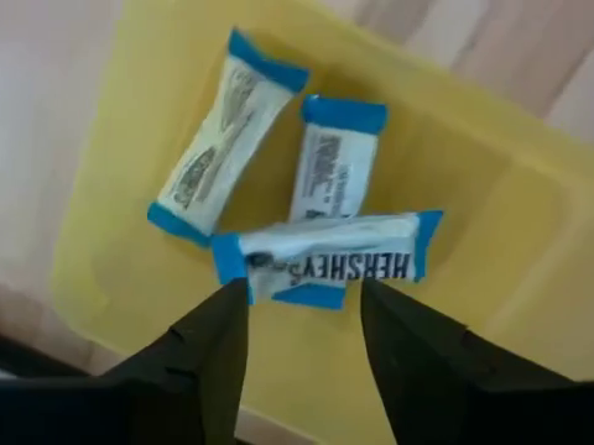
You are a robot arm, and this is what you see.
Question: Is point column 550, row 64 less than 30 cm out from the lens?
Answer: yes

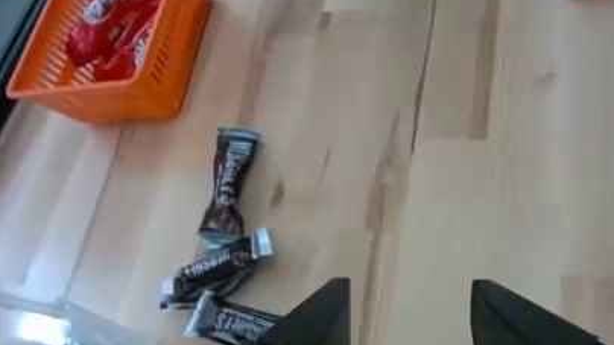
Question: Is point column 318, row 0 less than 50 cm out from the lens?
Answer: yes

